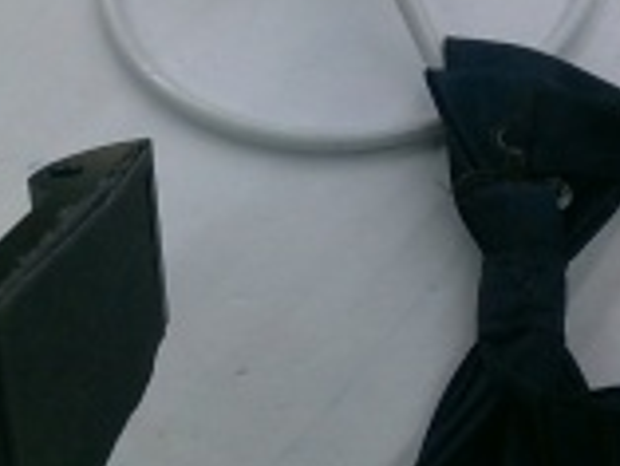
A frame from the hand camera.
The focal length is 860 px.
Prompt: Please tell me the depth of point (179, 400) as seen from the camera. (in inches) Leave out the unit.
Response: 7.2

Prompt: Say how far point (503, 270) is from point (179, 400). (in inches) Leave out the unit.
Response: 2.8

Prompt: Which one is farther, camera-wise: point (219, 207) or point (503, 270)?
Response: point (219, 207)

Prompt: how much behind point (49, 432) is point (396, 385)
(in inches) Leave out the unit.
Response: 3.9

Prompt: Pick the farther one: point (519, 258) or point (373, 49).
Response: point (373, 49)

